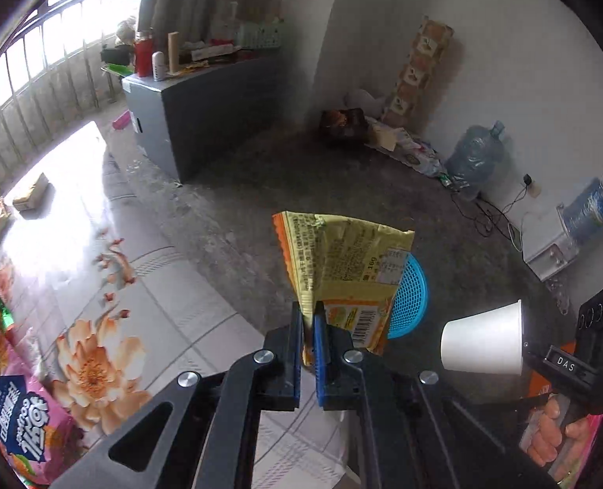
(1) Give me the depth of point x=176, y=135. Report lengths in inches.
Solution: 25.8
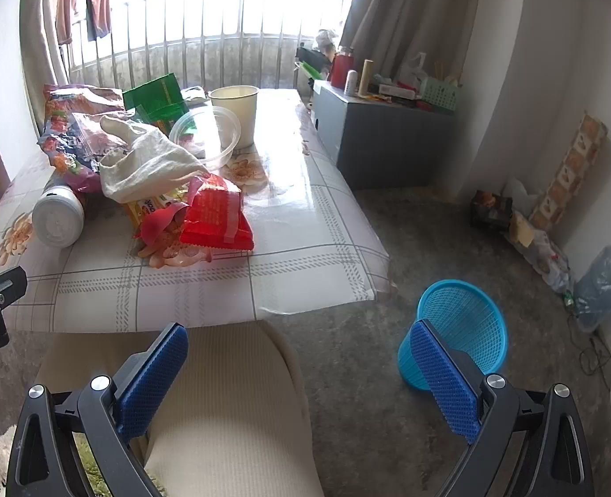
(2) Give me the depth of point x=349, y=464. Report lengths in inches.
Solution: 18.6
